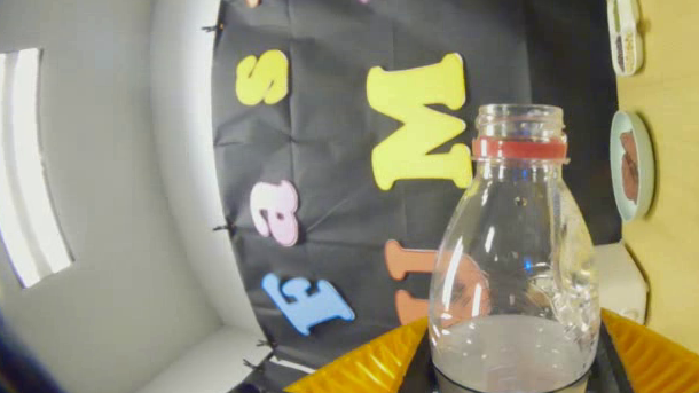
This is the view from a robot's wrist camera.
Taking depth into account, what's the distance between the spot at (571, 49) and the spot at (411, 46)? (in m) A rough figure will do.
Between the spot at (571, 49) and the spot at (411, 46), the distance is 0.40 m.
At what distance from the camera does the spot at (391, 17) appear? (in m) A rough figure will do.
Relative to the camera, the spot at (391, 17) sits at a depth of 0.88 m.
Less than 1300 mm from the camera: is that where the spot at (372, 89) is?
yes
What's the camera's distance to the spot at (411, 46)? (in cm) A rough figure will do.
In camera coordinates, the spot at (411, 46) has a depth of 87 cm.
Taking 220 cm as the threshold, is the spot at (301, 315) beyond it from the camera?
no
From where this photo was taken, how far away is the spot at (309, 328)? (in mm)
The spot at (309, 328) is at a depth of 1356 mm.
